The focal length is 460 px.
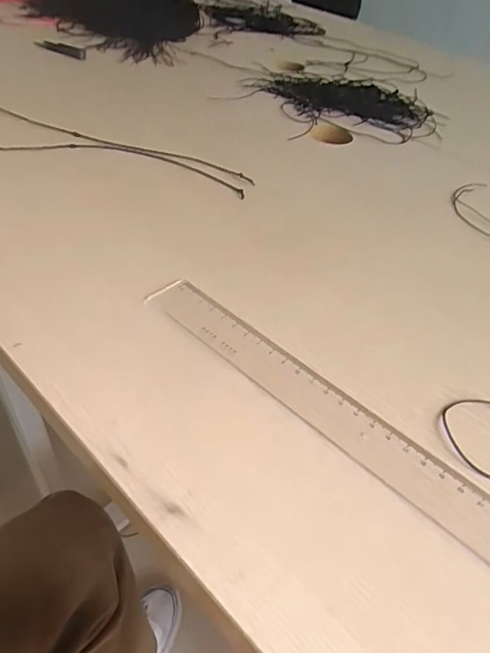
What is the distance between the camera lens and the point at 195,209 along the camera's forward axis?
1.472 ft

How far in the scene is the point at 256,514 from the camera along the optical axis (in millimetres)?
201

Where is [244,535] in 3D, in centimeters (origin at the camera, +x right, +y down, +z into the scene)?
(0.0, 8.8, 19.4)

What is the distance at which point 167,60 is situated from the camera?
65.5 cm

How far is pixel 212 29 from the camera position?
0.820m

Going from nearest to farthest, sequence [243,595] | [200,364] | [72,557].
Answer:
[243,595] → [200,364] → [72,557]

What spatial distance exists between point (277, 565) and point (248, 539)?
1.5cm

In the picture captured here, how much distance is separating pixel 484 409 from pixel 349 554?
121 mm

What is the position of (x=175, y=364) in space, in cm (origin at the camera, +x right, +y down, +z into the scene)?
(-3.8, 2.1, 25.2)

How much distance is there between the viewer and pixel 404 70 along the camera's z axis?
2.490ft

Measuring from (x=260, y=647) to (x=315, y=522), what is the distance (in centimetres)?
5.1

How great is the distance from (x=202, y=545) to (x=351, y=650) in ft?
0.217

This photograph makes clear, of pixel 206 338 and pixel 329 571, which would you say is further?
pixel 206 338

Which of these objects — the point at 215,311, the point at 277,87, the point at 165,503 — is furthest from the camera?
the point at 277,87

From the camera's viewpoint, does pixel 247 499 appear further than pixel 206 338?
No

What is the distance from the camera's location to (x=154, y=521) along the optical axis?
0.193 m

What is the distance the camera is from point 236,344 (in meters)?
0.270

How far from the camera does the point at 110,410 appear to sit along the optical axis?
0.230m

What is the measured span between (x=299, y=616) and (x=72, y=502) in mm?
342

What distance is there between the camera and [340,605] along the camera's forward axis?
6.99 inches

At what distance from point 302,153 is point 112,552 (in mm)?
435

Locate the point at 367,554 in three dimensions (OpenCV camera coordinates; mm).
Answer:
(51, 94, 192)

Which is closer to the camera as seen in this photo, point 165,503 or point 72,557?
point 165,503
